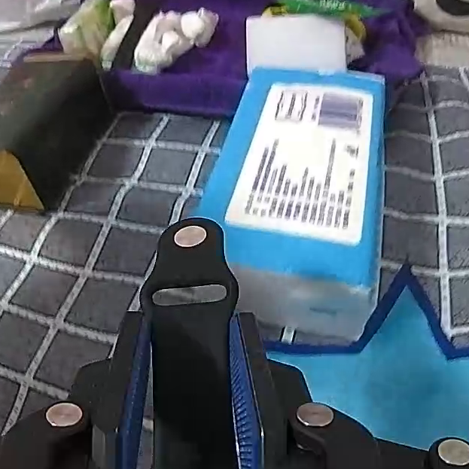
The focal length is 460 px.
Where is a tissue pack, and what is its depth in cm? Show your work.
Pixel: (294, 190)
Opposite edges: (202, 198), (382, 208)
Size in the image = √((382 - 202)² + (208 - 198)²) = 180 px
True size ≈ 8.9 cm
Distance from the camera = focal length × true size / size in the image = 460 × 8.9 / 180 = 22.7 cm
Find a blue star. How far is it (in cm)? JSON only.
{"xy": [399, 380], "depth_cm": 20.1}
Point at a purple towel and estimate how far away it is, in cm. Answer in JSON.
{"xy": [207, 81], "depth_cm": 33.7}
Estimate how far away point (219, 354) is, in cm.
11.6
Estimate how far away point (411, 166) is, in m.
0.296
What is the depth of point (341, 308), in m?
0.203
